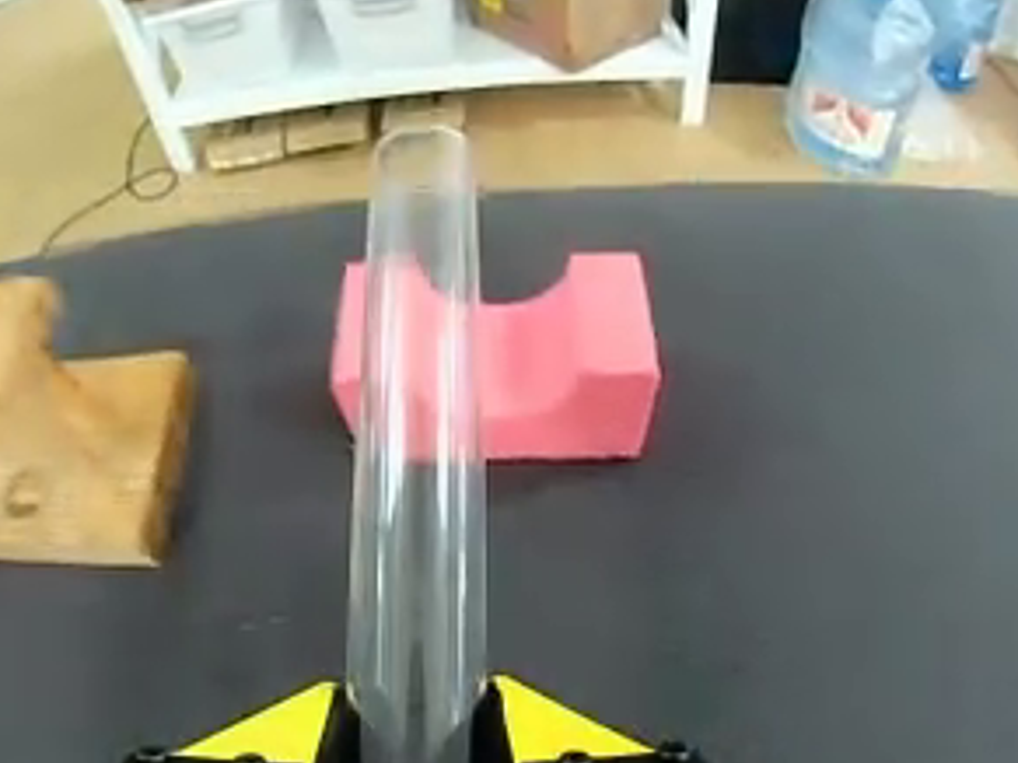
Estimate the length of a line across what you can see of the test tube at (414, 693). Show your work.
True span ≈ 2.0 cm
Opposite edges: (351, 693), (481, 693)
Span in the image = 481 − 351 = 130 px
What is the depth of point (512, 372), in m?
0.197
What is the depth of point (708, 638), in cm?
17.4
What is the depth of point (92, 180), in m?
1.591
